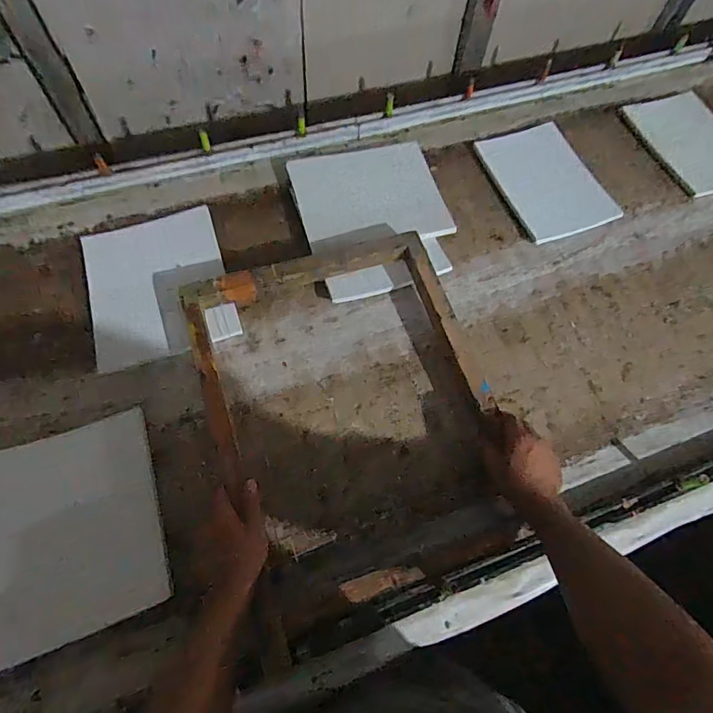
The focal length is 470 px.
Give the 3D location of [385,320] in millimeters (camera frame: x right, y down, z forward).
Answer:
(49, -60, 794)

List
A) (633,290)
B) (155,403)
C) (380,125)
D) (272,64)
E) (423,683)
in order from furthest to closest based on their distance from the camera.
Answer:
(272,64), (380,125), (633,290), (155,403), (423,683)

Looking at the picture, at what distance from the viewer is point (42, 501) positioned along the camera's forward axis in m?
0.63

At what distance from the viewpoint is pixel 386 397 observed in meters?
0.73

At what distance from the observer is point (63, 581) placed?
0.60 metres

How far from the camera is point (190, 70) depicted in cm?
108.6

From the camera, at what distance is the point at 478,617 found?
0.61 metres

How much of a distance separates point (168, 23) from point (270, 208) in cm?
51.2

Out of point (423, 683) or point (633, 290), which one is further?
point (633, 290)

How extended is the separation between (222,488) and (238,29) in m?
1.01

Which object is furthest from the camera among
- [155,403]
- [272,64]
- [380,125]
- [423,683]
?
[272,64]

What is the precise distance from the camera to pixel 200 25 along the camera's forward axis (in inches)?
40.00

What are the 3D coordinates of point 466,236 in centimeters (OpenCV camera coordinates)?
(20.3, -22.0, 86.1)

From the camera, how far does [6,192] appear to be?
820mm

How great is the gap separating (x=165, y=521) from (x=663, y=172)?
3.626 feet

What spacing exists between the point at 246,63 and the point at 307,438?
36.84 inches

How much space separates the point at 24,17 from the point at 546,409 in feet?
3.91

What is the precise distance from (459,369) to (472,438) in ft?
0.35

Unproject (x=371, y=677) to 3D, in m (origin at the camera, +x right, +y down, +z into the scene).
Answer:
(0.018, 0.391, 0.570)

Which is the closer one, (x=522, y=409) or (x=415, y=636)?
(x=415, y=636)

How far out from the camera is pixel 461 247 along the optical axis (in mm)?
854

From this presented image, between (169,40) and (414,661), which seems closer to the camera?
(414,661)

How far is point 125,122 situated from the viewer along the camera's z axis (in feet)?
3.63
